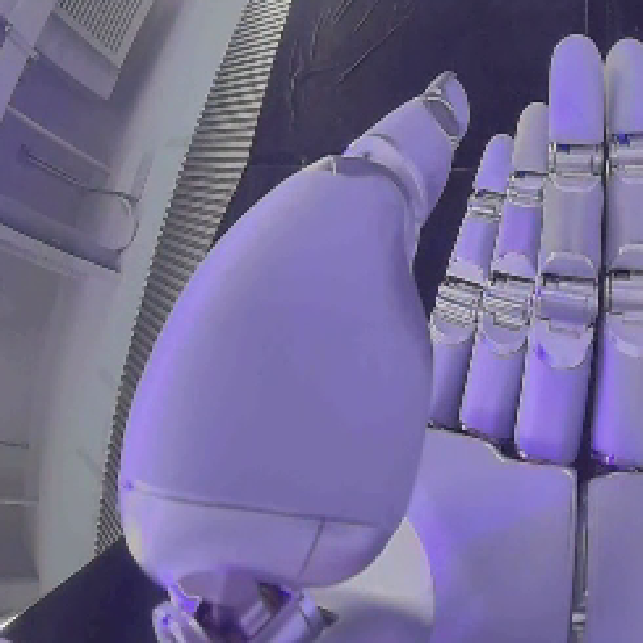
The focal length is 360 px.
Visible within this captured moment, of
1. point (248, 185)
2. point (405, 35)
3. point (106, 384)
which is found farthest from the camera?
point (106, 384)

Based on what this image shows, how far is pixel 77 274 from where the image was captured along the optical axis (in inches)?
64.20

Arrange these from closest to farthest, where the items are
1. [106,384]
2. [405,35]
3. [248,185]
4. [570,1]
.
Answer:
1. [570,1]
2. [405,35]
3. [248,185]
4. [106,384]

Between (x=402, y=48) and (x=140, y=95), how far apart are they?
166.1 centimetres

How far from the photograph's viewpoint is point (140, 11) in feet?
5.604

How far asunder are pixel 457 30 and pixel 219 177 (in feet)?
3.109

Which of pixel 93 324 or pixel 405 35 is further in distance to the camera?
pixel 93 324

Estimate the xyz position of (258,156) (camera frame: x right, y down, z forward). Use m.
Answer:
(-0.227, -0.444, 1.154)

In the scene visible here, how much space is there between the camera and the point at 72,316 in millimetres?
1597

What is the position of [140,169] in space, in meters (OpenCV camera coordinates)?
(-0.968, -0.583, 1.674)

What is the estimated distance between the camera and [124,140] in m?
1.766

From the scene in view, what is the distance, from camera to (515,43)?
0.644 m

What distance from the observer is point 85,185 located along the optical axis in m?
1.739

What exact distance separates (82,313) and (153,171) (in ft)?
2.209

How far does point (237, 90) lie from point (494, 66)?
1051 millimetres

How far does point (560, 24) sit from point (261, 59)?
111.3 cm

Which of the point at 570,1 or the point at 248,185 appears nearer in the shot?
the point at 570,1

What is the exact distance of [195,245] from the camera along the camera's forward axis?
1304 mm

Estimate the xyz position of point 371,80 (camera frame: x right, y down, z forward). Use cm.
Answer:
(13.0, -55.1, 90.1)

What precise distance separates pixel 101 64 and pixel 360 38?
164.6 cm

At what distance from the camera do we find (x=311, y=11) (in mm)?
1114

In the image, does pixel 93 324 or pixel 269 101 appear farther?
pixel 93 324

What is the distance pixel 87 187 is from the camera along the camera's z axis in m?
1.750
